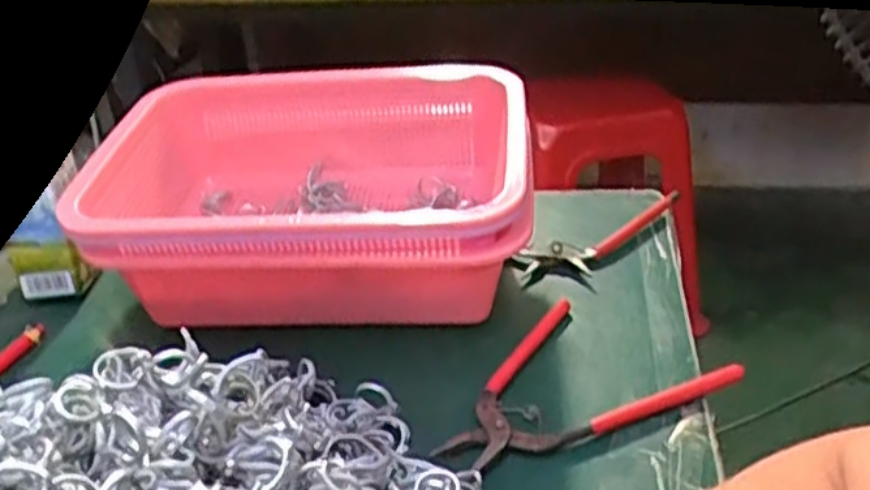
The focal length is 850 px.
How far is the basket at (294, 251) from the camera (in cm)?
56.2
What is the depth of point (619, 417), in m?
0.461
